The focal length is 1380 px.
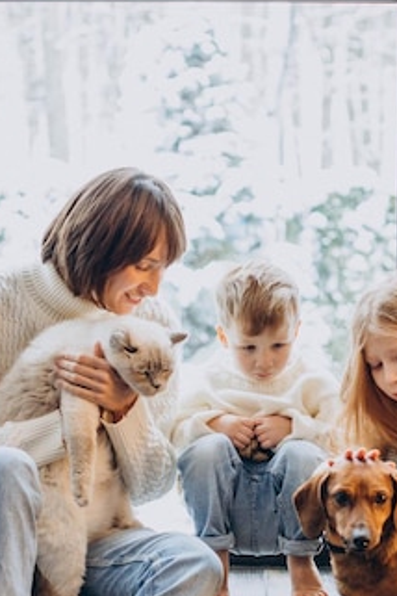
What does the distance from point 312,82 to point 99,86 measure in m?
0.42

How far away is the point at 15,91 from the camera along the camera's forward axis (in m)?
2.73

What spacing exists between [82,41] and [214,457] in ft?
2.83

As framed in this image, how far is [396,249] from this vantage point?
2751 mm

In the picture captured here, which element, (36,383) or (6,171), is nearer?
(36,383)

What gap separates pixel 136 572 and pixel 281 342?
0.50m

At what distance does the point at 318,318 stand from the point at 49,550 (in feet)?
2.75

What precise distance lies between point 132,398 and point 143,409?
7 cm

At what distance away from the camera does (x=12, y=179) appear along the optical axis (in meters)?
2.75

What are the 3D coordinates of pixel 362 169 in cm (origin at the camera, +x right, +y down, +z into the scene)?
(33, -25, 274)

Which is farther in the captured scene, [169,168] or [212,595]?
[169,168]

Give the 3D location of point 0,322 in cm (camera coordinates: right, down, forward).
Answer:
(-33, 4, 235)

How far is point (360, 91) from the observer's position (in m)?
2.72

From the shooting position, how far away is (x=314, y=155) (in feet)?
9.01

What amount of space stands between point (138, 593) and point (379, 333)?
0.58m

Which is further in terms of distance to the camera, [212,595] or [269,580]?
[269,580]

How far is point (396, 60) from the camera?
271cm

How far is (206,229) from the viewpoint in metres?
2.76

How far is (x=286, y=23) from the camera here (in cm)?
271

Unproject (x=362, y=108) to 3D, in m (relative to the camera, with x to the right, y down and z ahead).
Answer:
(0.32, -0.37, 2.73)

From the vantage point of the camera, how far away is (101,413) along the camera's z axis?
7.39 feet
